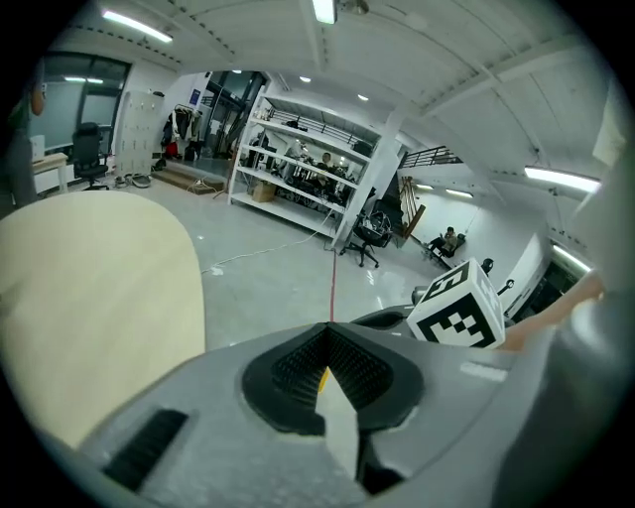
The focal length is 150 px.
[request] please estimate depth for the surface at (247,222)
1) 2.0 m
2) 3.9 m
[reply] 1
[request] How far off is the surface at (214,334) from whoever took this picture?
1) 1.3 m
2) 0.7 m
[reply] 2
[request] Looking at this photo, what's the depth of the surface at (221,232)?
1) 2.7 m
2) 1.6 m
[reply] 2
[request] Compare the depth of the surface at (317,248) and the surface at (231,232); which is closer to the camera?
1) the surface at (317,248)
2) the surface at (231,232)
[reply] 2
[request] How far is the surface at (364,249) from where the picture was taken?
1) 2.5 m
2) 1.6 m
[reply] 1
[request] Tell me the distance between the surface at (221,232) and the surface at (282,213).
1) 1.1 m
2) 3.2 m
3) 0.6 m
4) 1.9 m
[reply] 1
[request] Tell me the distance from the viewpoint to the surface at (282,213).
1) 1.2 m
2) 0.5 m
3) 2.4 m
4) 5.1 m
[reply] 3
